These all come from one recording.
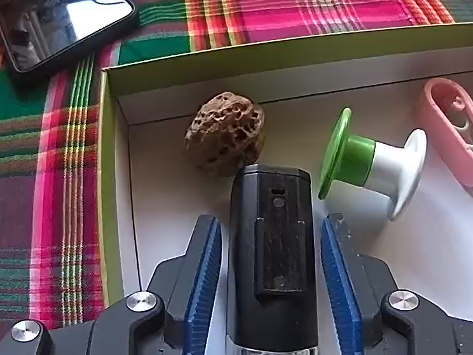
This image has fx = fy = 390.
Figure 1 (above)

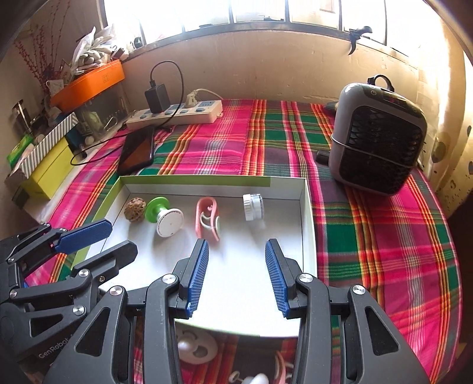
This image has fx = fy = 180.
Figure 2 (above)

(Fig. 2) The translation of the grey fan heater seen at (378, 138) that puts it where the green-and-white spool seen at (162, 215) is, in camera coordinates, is 0.222 metres to the left, 0.080 metres down and 0.027 metres forward.
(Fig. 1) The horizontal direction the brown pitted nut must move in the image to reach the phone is left.
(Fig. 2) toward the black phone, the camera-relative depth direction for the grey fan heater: farther
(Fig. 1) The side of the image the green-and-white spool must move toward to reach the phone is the left.
